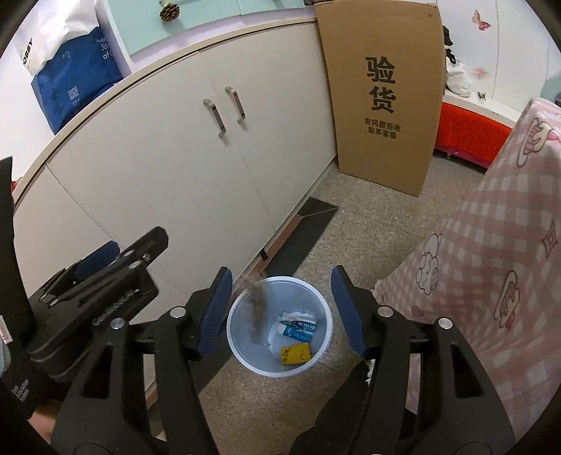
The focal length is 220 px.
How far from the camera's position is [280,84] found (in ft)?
1.878

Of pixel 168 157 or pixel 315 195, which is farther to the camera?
pixel 315 195

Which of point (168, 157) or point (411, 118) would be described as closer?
point (168, 157)

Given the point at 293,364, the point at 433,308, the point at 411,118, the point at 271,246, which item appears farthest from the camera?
the point at 271,246

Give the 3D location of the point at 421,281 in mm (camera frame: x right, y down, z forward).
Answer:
(189, 90, 240)

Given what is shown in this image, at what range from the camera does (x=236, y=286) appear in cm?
75.5

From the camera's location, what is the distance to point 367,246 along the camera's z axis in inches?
30.99

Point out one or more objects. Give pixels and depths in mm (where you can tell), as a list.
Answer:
- newspaper (258, 310): 571 mm
- pink checked cloth (491, 263)
- floor (368, 224): 847 mm
- white-blue carton (297, 327): 620 mm

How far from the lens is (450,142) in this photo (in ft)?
2.823

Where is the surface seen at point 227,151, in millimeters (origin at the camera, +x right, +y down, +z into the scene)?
(-139, -164, 522)

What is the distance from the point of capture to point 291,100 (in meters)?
0.641

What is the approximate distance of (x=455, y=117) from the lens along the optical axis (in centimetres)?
73.8

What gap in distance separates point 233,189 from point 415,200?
794 millimetres

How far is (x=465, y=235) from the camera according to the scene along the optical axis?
0.154 m

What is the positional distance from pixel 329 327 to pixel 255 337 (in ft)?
0.878

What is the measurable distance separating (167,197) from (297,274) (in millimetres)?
540

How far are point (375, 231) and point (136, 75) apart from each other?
2.972 feet

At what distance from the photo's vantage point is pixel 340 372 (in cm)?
52.4
